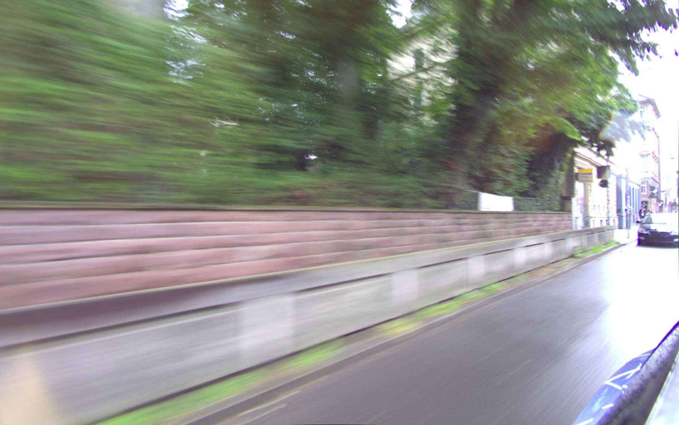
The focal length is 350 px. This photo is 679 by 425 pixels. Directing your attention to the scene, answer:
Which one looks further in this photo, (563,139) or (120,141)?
(563,139)

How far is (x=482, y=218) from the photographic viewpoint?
35.3ft

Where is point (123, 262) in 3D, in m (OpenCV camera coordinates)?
(-2.43, 0.60, 4.03)

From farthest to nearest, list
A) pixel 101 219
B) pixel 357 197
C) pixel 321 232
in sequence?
pixel 357 197, pixel 321 232, pixel 101 219

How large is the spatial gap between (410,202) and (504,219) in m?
4.86

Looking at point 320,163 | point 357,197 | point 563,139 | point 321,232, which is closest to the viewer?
point 321,232

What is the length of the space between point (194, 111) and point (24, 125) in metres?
2.02

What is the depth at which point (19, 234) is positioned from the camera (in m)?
3.45

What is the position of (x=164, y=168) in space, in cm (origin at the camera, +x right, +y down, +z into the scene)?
(-236, -53, 488)

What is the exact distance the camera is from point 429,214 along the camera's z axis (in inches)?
342

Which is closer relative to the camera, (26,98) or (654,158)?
(26,98)

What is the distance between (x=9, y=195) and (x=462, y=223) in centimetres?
940

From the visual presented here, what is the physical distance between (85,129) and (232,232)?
211cm

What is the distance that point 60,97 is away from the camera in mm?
4153

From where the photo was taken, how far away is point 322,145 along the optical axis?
7411 mm

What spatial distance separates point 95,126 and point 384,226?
5.28 m

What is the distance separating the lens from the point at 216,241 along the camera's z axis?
4837 mm

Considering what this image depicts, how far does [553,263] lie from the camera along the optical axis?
29.3 ft

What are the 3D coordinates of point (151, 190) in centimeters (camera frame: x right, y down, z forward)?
(-275, -27, 526)

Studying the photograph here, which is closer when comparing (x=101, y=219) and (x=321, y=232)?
(x=101, y=219)

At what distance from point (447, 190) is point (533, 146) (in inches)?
297

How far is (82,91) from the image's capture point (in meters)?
4.36

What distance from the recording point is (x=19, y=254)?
3.45 meters
